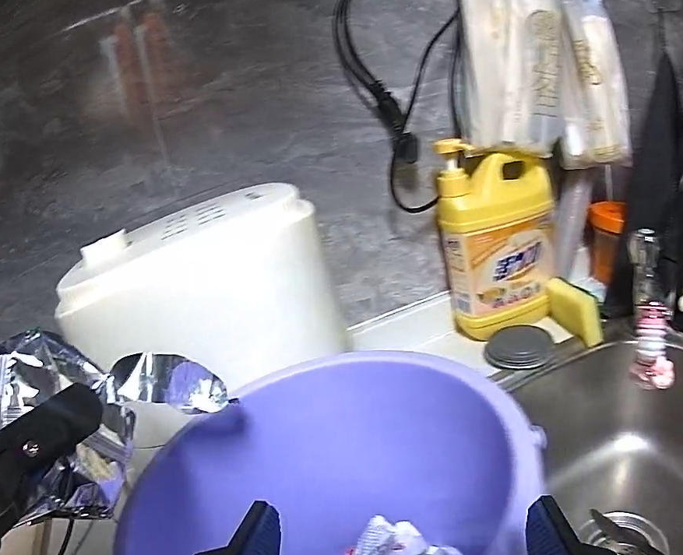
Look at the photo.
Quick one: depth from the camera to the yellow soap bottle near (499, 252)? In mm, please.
529 mm
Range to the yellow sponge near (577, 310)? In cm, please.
51 cm
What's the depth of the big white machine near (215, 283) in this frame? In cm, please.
28 cm
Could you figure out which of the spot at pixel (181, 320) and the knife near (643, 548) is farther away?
The knife near (643, 548)
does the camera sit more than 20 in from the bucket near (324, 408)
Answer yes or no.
No
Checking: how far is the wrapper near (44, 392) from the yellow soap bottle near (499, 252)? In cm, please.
48 cm
